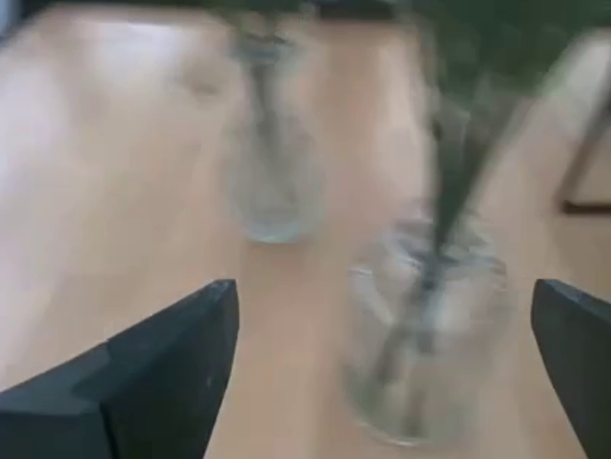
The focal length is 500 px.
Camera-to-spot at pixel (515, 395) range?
Approximately 0.222 meters.
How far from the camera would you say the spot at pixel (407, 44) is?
It's 0.500 meters away.
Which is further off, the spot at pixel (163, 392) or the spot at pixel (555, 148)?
That's the spot at pixel (555, 148).
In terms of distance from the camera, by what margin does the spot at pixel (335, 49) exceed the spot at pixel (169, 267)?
About 0.206 meters.
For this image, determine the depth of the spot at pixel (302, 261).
About 0.285 meters from the camera.
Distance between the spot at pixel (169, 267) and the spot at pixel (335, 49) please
Somewhere around 0.307 meters.
